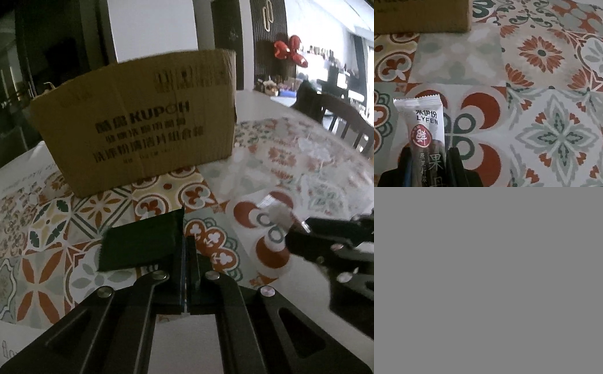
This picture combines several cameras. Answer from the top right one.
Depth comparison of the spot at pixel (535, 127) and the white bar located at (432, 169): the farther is the spot at pixel (535, 127).
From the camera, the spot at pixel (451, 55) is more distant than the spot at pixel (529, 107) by 28 mm.
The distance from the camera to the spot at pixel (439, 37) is 224 mm.
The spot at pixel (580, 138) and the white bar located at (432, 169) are 130 mm apart.
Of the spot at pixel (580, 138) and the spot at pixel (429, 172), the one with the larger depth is the spot at pixel (580, 138).
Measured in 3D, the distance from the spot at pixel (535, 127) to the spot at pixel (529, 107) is 20 mm.
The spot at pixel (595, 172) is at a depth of 152 mm.
